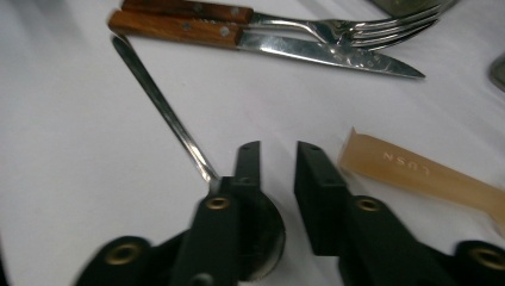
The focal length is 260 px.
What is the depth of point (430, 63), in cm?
14.4
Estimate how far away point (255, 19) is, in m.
0.164
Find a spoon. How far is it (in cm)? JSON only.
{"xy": [166, 112], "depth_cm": 15.6}
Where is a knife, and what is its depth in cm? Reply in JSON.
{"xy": [298, 50], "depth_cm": 15.4}
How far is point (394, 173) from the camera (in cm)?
11.2
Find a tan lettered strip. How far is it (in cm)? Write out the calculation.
Pixel: (417, 173)
Endpoints: (423, 193), (436, 162)
Apparent size = √((436 - 423)² + (193 - 162)²) = 34 px
Actual size ≈ 1.5 cm
Distance = focal length × actual size / apparent size = 260 × 1.5 / 34 = 11.5 cm
